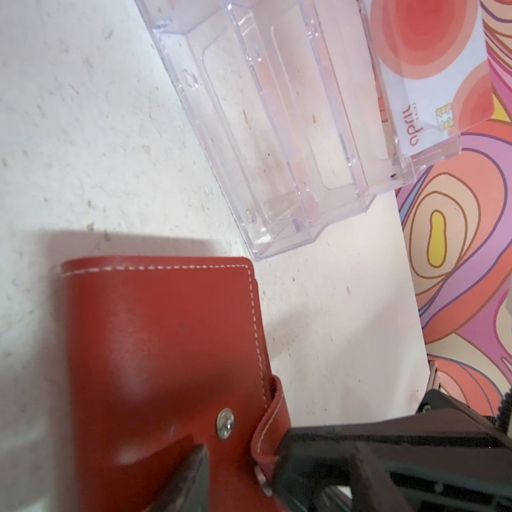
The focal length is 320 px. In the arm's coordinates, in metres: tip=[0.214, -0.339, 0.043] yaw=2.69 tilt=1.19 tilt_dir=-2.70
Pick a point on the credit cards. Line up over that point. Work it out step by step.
Credit cards: at (429, 58)
Where the gripper would land: (229, 464)
Gap right in the picture ≈ 0.047 m
Gap up in the picture ≈ 0.165 m
Picture right, in the arm's axes = (cos(yaw), sin(yaw)) = (cos(2.69), sin(2.69)) = (-0.900, 0.436)
Picture up, in the arm's axes = (-sin(yaw), cos(yaw)) = (-0.436, -0.900)
Move = gap right × picture right + gap up × picture up = 0.047 × (-0.900, 0.436) + 0.165 × (-0.436, -0.900) = (-0.114, -0.128) m
Target = tip + move = (0.214, -0.339) + (-0.114, -0.128) = (0.100, -0.467) m
Length of the move = √((-0.114)² + (-0.128)²) = 0.171 m
Lined up before moving (within 0.02 m)? 0.171 ≥ 0.02, so no
